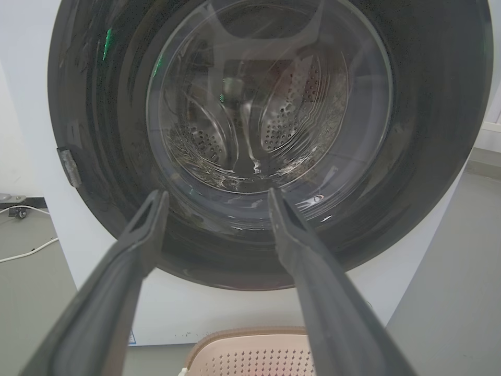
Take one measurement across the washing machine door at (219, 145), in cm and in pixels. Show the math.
Physical size ≈ 49.8 cm
Opposite edges: (57, 145), (473, 145)
Apparent size = 473 − 57 = 416 px
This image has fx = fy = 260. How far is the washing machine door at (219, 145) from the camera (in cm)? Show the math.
Distance from the camera = focal length × physical size / apparent size = 260 × 49.8 / 416 = 31.1 cm
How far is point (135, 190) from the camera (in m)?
0.33
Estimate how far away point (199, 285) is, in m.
0.45
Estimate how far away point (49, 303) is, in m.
0.65
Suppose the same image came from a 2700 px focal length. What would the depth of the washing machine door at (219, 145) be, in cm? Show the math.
Distance from the camera = focal length × physical size / apparent size = 2700 × 49.8 / 416 = 323.2 cm
